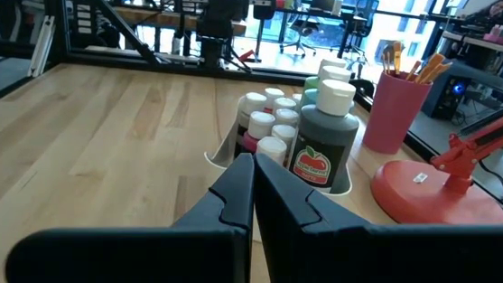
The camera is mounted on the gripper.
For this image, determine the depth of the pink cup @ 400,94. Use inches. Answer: Approximately 17.9 in
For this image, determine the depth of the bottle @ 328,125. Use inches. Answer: Approximately 9.2 in
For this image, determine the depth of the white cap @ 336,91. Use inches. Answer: Approximately 9.1 in
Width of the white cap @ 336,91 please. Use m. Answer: Approximately 0.026 m
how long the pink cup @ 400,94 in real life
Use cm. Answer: Approximately 12.8 cm
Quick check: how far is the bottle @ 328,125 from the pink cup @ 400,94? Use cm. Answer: Approximately 29.0 cm
